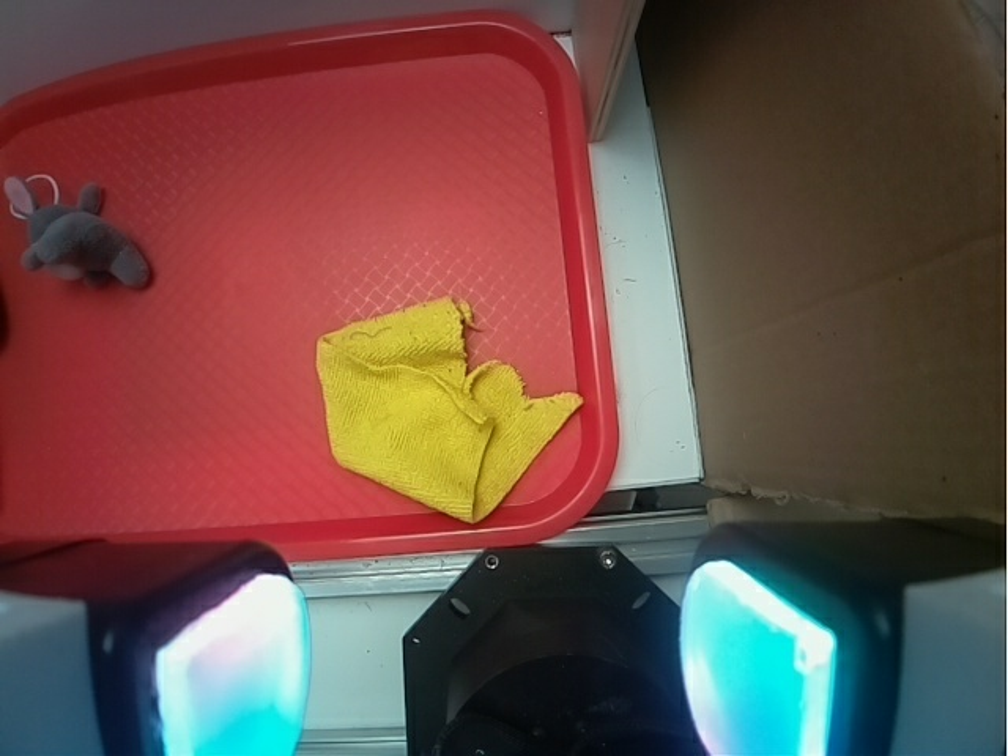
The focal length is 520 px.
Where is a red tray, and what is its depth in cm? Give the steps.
Location: (309, 181)
Edges: (278, 35), (314, 558)
Size in pixels = √((314 - 278)² + (558 - 35)²) = 524 px
Physical size ≈ 32.8 cm
Distance from the camera = focal length · physical size / size in pixels = 520 · 32.8 / 524 = 32.5 cm
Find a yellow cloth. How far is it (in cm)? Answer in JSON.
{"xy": [449, 437], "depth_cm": 30.6}
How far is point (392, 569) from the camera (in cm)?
31.6
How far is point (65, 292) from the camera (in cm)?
32.7
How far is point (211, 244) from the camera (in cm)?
32.8
